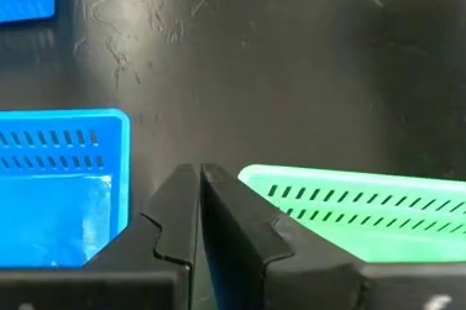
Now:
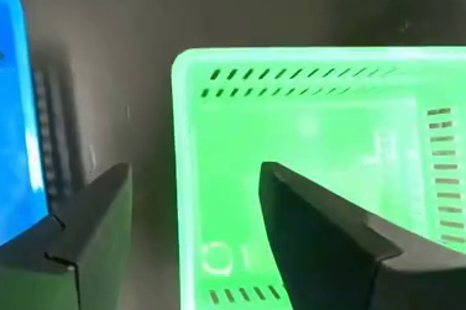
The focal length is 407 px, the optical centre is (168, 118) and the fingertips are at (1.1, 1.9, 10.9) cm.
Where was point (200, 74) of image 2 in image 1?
[260, 189]
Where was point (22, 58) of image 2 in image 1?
[125, 160]
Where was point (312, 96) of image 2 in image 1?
[360, 225]
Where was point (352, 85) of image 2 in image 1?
[398, 215]
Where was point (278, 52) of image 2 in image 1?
[326, 174]
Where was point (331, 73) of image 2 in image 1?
[375, 199]
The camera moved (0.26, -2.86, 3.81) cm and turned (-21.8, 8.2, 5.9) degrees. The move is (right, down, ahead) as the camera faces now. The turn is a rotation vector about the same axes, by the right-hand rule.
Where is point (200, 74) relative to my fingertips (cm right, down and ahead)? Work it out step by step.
Match in image 1: (260, 189)
Lens distortion: small
Without the rotation = (260, 189) rotated by (21.8, -8.2, -5.9) degrees = (199, 26)
Parallax in y = 26 − 74 = -48 px
Pixels from centre = 26 − 118 = -92 px
Depth = (focal length × move down − pixels from centre × move ahead) ÷ parallax = (407 × (-2.86) − (-92) × 3.81) ÷ (-48) = (-1164.02 − (-350.52)) ÷ (-48) = -813.5 ÷ (-48) = 16.9 cm
Right of the camera = (x − centre x) × depth ÷ focal length = (200 − 168) × 16.9 ÷ 407 = 1.3 cm
Down from the camera = (y − centre y) × depth ÷ focal length = (74 − 118) × 16.9 ÷ 407 = -1.8 cm
From the fingertips = (right, down, depth) − fingertips = (1.3, -1.8, 16.9) − (1.1, 1.9, 10.9) = (0.2, -3.7, 6.0) cm
If I closed now, would that point be between the fingertips? no
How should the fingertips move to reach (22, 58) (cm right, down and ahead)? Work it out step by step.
Match in image 1: (125, 160)
Lens distortion: small
Without the rotation = (125, 160) rotated by (21.8, -8.2, -5.9) degrees = (58, 9)
Parallax in y = 9 − 58 = -49 px
Pixels from centre = 9 − 118 = -109 px
Depth = (focal length × move down − pixels from centre × move ahead) ÷ parallax = (407 × (-2.86) − (-109) × 3.81) ÷ (-49) = (-1164.02 − (-415.29)) ÷ (-49) = -748.73 ÷ (-49) = 15.3 cm
Right of the camera = (x − centre x) × depth ÷ focal length = (22 − 168) × 15.3 ÷ 407 = -5.5 cm
Down from the camera = (y − centre y) × depth ÷ focal length = (58 − 118) × 15.3 ÷ 407 = -2.3 cm
From the fingertips = (right, down, depth) − fingertips = (-5.5, -2.3, 15.3) − (1.1, 1.9, 10.9) = (-6.6, -4.2, 4.4) cm
If I closed now, would that point be between the fingertips? no
